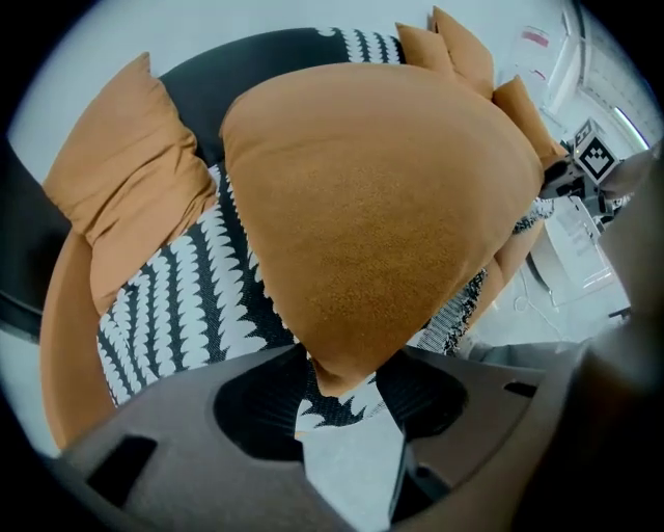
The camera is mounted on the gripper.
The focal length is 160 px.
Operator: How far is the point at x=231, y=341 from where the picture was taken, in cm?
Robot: approximately 12.2 cm
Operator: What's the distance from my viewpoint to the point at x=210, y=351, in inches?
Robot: approximately 4.7 in
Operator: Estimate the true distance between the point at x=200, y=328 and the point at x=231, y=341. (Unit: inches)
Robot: approximately 1.9 in
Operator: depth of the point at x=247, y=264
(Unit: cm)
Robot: approximately 15.2 cm
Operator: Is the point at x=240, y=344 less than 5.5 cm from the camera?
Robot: no
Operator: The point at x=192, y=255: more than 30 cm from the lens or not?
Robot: no
